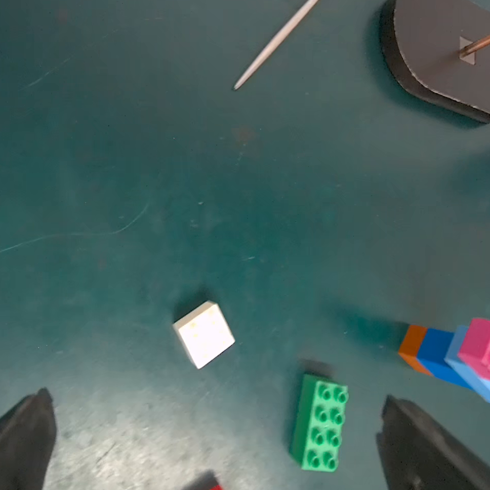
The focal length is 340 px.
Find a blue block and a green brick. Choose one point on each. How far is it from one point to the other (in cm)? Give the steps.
Blue block: at (433, 351), depth ≈ 30.1 cm
Green brick: at (323, 397), depth ≈ 27.5 cm
Gap across the image ≈ 10.7 cm
Depth gap = 30.1 - 27.5 = 2.6 cm
Total distance = √(gap across the image² + depth gap²) = √(10.7² + 2.6²) = 11.0 cm
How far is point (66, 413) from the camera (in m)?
0.230
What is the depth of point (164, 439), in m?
0.251
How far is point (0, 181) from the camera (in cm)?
22.8
